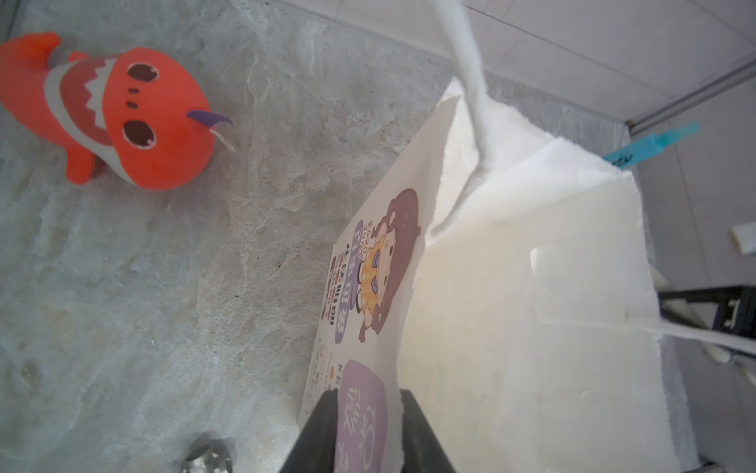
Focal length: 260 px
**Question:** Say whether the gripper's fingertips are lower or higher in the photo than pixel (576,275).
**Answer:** lower

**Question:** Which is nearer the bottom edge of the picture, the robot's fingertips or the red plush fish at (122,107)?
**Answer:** the robot's fingertips

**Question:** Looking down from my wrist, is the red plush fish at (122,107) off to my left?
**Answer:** yep

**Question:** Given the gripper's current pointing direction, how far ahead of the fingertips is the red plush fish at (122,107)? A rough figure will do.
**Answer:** roughly 20 centimetres

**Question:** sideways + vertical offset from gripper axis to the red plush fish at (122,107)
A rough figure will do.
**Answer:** 21 centimetres left / 9 centimetres up

